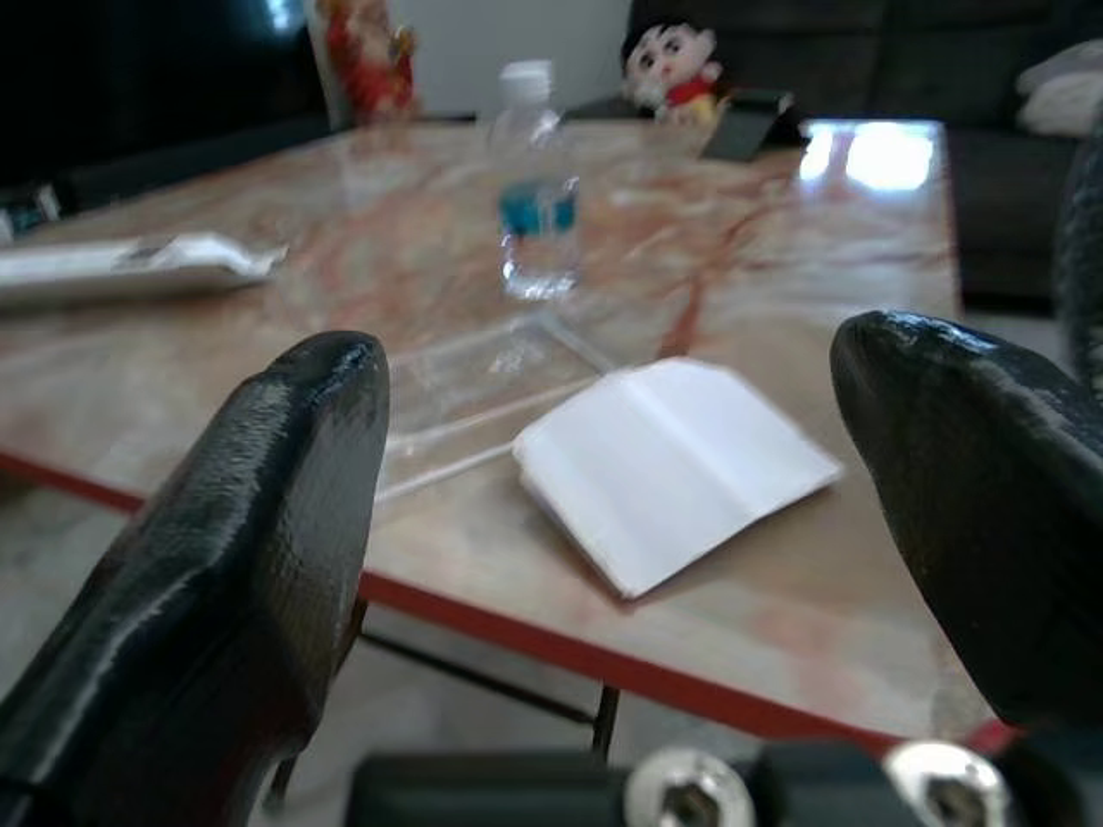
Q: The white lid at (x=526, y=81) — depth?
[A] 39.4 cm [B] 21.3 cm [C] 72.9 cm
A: [A] 39.4 cm
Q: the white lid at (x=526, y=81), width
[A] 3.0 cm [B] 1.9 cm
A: [A] 3.0 cm
